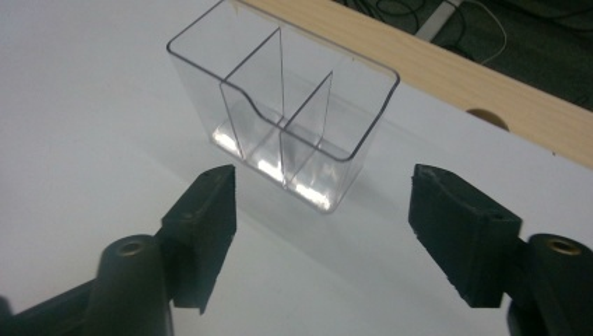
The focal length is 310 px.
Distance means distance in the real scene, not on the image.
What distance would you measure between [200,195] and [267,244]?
155 mm

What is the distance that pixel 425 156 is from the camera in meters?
0.263

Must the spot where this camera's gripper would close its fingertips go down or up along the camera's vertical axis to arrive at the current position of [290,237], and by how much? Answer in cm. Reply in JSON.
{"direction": "down", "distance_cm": 4.6}

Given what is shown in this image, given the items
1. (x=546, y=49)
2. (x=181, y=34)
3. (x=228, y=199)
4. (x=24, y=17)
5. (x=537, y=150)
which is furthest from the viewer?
(x=546, y=49)

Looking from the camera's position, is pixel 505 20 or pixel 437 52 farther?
pixel 505 20

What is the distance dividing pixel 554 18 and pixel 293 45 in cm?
168.2

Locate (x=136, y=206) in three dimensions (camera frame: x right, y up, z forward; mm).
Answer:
(-126, -31, 239)

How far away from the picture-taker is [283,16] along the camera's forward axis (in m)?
0.375

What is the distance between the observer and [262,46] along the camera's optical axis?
20.7 centimetres

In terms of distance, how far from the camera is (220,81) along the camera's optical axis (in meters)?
0.172

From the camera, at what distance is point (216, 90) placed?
184 millimetres

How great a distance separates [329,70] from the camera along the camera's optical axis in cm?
20.8

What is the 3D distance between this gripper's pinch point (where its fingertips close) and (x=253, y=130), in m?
0.096

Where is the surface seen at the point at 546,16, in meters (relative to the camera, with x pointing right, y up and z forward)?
(1.095, 0.662, 1.323)

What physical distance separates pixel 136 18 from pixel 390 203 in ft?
1.115

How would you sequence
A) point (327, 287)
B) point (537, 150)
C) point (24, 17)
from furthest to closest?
1. point (24, 17)
2. point (537, 150)
3. point (327, 287)

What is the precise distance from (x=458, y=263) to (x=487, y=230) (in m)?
0.014

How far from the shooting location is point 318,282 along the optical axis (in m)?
0.215

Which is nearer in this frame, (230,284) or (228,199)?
(228,199)

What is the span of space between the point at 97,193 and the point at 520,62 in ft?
4.905

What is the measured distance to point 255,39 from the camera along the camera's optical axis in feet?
0.705

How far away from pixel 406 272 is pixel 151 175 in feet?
0.700

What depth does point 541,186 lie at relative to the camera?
249 mm

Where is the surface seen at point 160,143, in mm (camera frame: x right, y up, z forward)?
(-119, 21, 266)

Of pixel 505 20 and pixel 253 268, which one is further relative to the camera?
pixel 505 20

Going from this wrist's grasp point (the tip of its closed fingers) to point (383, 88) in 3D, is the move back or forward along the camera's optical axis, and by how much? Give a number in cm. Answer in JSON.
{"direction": "forward", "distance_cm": 8.3}

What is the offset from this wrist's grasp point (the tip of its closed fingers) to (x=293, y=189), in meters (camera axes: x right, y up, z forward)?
(-0.011, -0.011, 0.130)
